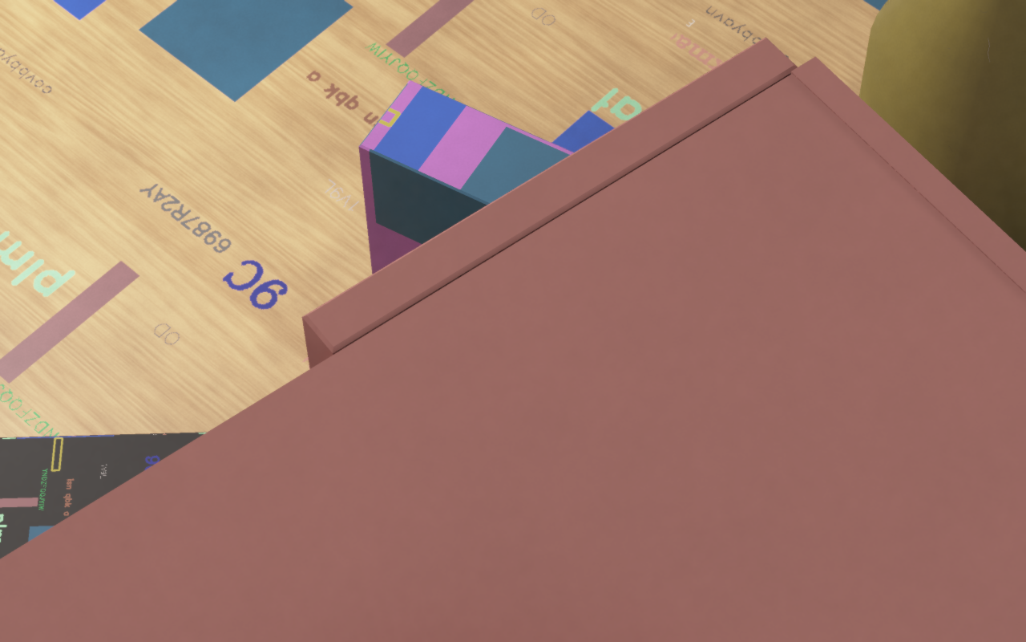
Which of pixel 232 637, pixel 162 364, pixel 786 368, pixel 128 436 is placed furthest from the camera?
pixel 162 364

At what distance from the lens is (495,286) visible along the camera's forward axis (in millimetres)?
603

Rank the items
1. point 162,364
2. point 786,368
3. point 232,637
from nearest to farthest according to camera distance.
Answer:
point 232,637
point 786,368
point 162,364

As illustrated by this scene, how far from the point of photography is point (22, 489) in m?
0.985

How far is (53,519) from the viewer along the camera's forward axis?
97.7 cm

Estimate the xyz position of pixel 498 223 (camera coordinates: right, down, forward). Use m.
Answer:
(-0.004, -0.025, 0.614)

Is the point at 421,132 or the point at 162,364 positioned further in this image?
the point at 162,364

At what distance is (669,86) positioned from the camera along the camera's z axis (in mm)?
1182

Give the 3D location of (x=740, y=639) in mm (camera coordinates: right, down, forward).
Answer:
(53, 74, 547)

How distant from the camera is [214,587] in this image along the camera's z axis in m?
0.556

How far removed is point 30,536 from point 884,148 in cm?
47.7

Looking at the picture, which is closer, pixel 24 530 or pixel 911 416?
pixel 911 416

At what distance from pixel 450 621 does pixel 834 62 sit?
0.693 meters

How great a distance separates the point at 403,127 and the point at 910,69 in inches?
7.96

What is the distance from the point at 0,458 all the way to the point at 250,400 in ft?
0.431

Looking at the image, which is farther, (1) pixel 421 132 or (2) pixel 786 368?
(1) pixel 421 132

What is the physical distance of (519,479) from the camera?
1.874 feet

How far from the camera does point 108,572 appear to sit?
55.8 centimetres

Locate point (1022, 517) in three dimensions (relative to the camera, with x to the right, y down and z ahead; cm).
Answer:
(12.2, 4.7, 56.4)

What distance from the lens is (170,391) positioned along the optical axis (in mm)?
1084

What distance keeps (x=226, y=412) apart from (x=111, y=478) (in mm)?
100

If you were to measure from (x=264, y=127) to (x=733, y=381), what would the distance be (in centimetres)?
62.0

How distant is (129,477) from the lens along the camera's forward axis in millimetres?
987
